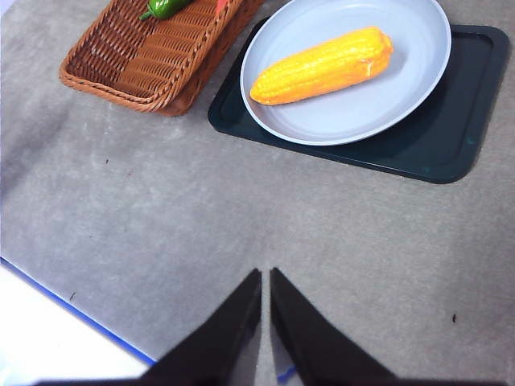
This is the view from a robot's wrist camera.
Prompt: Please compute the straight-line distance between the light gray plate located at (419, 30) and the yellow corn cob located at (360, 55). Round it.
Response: Approximately 3 inches.

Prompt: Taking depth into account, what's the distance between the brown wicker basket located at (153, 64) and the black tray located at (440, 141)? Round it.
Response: Approximately 15 inches.

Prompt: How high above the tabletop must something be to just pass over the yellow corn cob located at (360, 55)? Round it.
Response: Approximately 2 inches.

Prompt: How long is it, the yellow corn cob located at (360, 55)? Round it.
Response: Approximately 5 inches.

